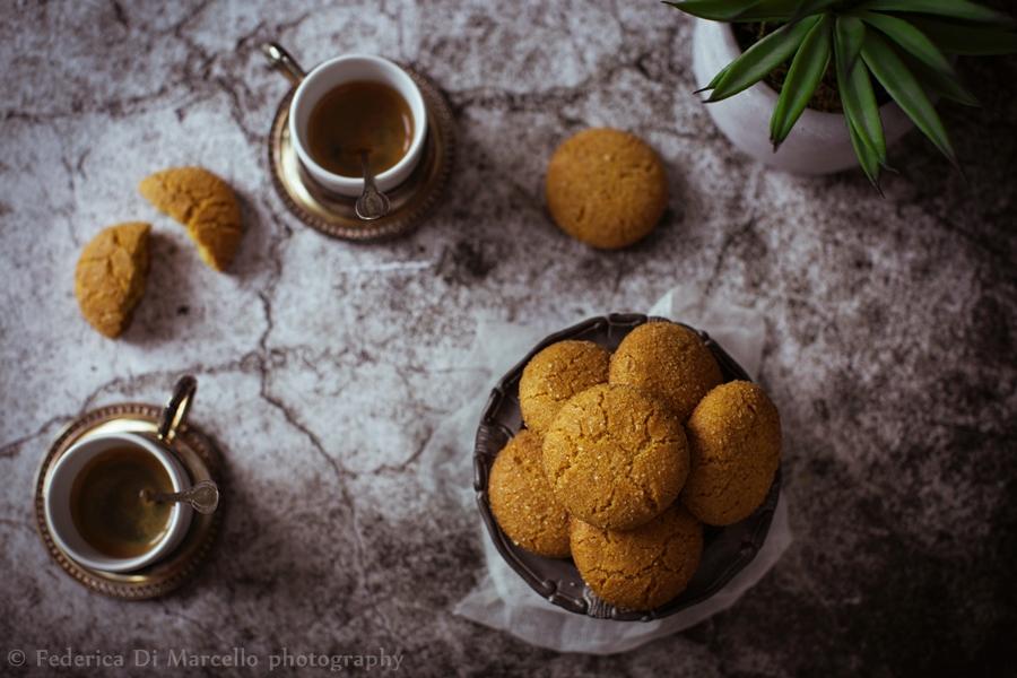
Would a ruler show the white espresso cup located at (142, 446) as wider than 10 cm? No.
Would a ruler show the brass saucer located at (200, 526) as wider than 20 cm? No.
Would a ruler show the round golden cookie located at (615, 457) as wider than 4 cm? Yes.
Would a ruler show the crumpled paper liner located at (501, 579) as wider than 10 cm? Yes.
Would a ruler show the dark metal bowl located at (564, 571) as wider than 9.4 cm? Yes.
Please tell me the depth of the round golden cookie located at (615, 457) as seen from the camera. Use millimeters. 649 mm.
